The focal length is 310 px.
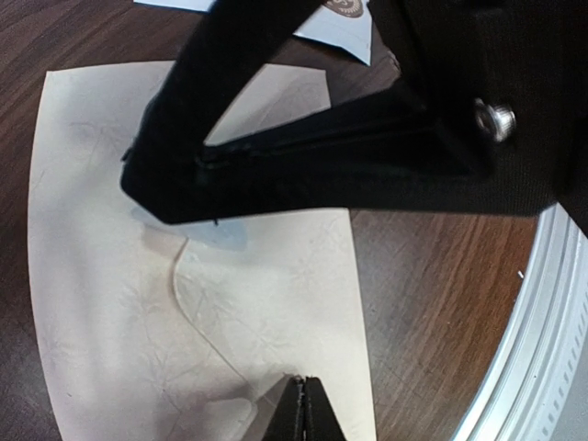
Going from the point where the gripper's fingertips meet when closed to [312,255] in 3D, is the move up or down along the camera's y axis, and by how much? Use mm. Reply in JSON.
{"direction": "up", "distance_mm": 44}

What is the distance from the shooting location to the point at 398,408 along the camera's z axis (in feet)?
0.360

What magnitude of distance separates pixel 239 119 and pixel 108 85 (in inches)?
2.03

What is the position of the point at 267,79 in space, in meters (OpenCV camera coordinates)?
(-0.013, -0.059, 0.112)

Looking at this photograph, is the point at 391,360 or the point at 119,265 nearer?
the point at 119,265

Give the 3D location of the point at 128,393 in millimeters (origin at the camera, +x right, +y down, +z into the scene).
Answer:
(-54, 51, 77)

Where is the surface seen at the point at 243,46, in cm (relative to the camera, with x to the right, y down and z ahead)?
(-0.7, -2.2, 3.2)

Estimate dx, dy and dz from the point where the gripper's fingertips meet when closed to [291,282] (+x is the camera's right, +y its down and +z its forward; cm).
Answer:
(-0.5, -3.5, 0.9)

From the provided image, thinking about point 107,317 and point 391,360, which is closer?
point 107,317

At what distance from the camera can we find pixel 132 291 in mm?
83

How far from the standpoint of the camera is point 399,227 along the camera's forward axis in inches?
4.82

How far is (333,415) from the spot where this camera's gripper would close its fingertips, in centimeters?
2.6

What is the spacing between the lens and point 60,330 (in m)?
0.072

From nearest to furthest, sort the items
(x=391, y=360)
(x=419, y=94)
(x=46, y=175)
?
(x=419, y=94)
(x=46, y=175)
(x=391, y=360)

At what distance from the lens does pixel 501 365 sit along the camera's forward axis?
0.447ft

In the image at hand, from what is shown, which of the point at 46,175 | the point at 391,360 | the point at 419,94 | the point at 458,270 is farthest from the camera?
the point at 458,270

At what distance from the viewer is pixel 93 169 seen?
0.084 metres

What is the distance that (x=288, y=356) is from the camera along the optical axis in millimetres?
97

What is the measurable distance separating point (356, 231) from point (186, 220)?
0.070 meters

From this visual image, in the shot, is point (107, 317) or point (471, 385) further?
point (471, 385)

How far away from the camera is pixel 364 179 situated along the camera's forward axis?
51mm

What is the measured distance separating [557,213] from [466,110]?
0.758 ft

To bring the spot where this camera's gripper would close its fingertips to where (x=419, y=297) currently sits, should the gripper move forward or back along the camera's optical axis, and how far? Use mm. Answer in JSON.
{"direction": "forward", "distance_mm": 28}

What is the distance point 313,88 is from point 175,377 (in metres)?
0.118

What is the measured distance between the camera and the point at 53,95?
0.263 ft

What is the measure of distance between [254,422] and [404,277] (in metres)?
0.079
